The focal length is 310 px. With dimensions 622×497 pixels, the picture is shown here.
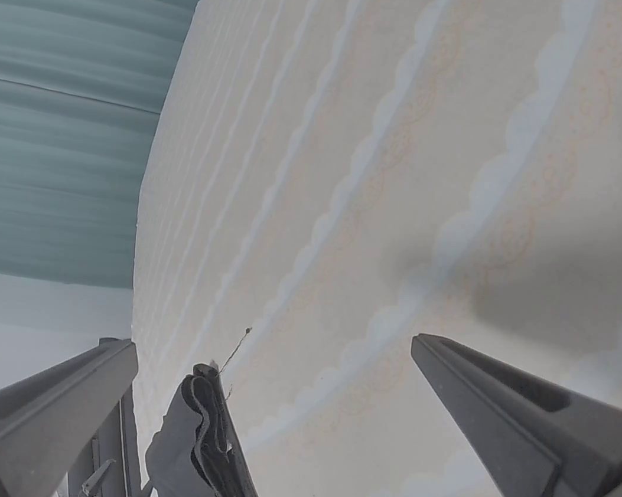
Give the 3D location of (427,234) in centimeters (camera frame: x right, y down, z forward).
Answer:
(5.5, -0.5, 14.2)

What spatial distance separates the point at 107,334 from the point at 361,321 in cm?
252.2

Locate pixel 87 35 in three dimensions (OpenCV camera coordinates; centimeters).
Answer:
(-106.8, -99.9, 99.8)

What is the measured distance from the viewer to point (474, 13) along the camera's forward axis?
4.51 inches

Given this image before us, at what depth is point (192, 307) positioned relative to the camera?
1.378 feet

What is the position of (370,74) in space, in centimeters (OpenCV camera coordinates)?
(4.0, -10.7, 17.3)

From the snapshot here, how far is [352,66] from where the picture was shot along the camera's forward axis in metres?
0.186

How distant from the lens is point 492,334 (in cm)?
11.4

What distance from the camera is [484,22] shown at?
112mm

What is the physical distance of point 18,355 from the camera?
184.2 centimetres

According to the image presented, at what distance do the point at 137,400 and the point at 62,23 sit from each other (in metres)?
1.636

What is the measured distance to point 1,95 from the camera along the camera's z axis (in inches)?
38.21

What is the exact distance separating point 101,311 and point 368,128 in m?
2.668

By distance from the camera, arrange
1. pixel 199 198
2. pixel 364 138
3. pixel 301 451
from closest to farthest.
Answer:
pixel 364 138 → pixel 301 451 → pixel 199 198

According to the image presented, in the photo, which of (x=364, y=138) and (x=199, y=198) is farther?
(x=199, y=198)

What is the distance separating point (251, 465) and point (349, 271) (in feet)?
0.676

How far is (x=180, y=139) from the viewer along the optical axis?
65.1 cm

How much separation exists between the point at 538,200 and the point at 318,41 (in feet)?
0.685

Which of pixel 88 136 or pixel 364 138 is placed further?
pixel 88 136

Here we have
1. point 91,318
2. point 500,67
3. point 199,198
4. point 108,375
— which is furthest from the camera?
point 91,318

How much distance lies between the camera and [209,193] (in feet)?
1.340

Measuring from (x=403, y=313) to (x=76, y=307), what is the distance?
2.689 metres

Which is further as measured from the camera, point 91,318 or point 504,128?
point 91,318
